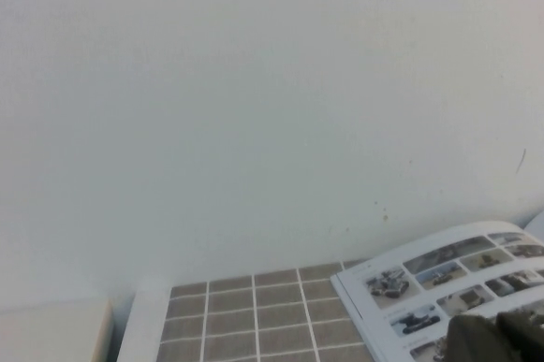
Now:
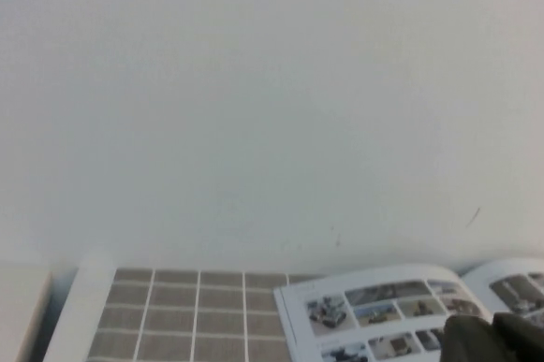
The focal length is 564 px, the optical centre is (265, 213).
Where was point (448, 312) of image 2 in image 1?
[515, 259]
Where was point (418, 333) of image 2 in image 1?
[487, 283]
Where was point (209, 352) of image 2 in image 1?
[274, 343]
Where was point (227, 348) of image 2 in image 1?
[293, 336]
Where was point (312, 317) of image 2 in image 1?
[374, 293]
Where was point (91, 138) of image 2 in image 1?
[121, 158]
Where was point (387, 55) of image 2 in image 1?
[390, 10]
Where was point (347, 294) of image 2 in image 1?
[406, 264]
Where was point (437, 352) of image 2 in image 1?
[512, 296]
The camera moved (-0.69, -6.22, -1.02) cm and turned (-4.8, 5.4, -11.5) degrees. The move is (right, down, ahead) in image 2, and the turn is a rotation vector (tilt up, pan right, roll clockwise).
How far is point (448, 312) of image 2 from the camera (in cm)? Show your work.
Same point in image 1: (515, 259)
Lens distortion: small
Corrected for the turn = (515, 259) rotated by (4.8, -5.4, 11.5) degrees = (444, 253)
Shift in y = 253 - 312 = -59 px
Pixels from centre = 253 - 213 = 40 px
Depth = (focal length · move down - pixels from centre · move ahead) / shift = (564 · (-6.22) - 40 · (-1.02)) / (-59) = (-3508.08 - (-40.8)) / (-59) = -3467.28 / (-59) = 58.8 cm
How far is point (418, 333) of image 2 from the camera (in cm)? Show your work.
Same point in image 1: (487, 283)
Lens distortion: small
Corrected for the turn = (487, 283) rotated by (4.8, -5.4, 11.5) degrees = (413, 270)
Shift in y = 270 - 333 = -63 px
Pixels from centre = 270 - 213 = 57 px
Depth = (focal length · move down - pixels from centre · move ahead) / shift = (564 · (-6.22) - 57 · (-1.02)) / (-63) = (-3508.08 - (-58.14)) / (-63) = -3449.94 / (-63) = 54.8 cm
